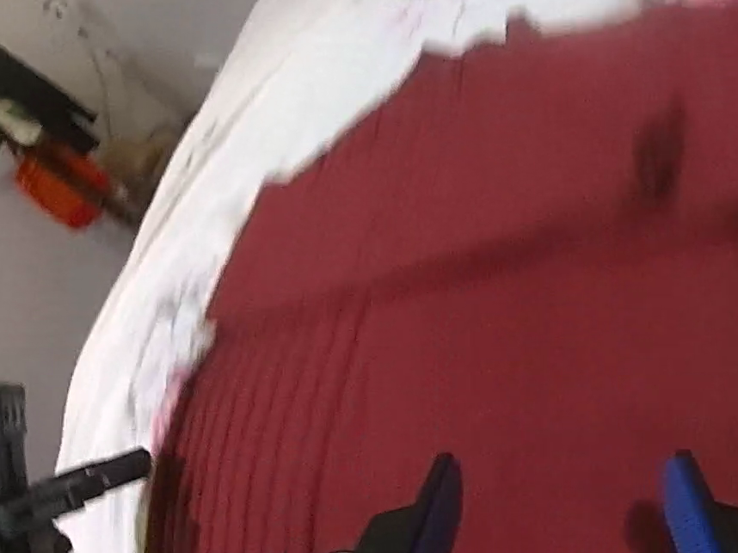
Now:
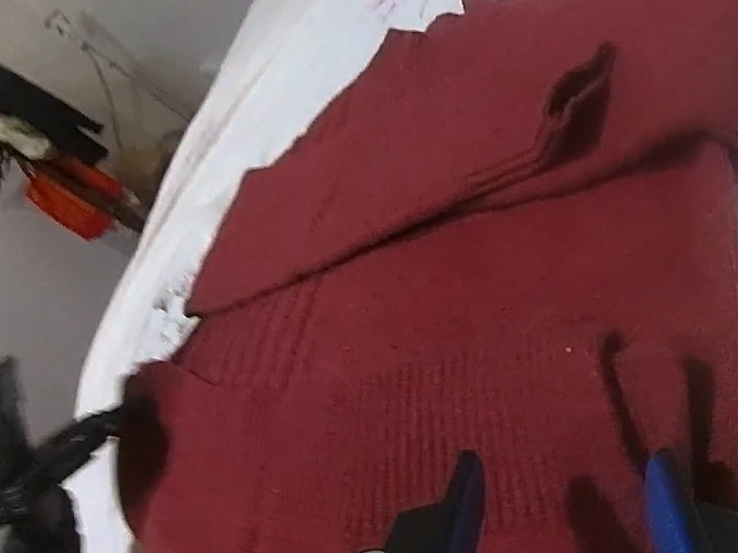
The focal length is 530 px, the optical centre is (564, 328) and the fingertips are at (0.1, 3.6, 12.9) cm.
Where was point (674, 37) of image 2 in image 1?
out of view
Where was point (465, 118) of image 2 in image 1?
[530, 151]
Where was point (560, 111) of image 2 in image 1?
[641, 158]
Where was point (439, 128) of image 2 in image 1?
[500, 158]
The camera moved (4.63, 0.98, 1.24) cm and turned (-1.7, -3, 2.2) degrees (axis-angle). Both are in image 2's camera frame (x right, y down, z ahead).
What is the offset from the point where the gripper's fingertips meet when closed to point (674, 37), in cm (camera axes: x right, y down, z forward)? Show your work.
Match in image 1: out of view, so can't triangulate
Depth: about 21.2 cm
Right of the camera: about 5.1 cm
Down from the camera: about -13.3 cm
Offset = (right, down, depth) - fingertips = (5.1, -13.3, 21.2) - (0.1, 3.6, 12.9) = (5.0, -16.9, 8.3) cm
If I closed now, would that point be between the fingertips? no
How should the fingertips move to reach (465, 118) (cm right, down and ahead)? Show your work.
Match in image 1: (530, 151)
Lens distortion: large, but it mostly cancels out here
Without the rotation = (530, 151) rotated by (1.7, 3, -2.2) degrees = (550, 135)
Shift in x = 550 - 465 = 85 px
Pixels from centre = 550 - 564 = -14 px
Depth = (focal length * move right - pixels from centre * move ahead) / shift = (530 * 4.63 - (-14) * 1.24) / 85 = (2453.9 - (-17.36)) / 85 = 2471.26 / 85 = 29.1 cm
Right of the camera: about -5.8 cm
Down from the camera: about -12.4 cm
Offset = (right, down, depth) - fingertips = (-5.8, -12.4, 29.1) - (0.1, 3.6, 12.9) = (-5.9, -16.0, 16.2) cm
If I closed now, would that point be between the fingertips? no
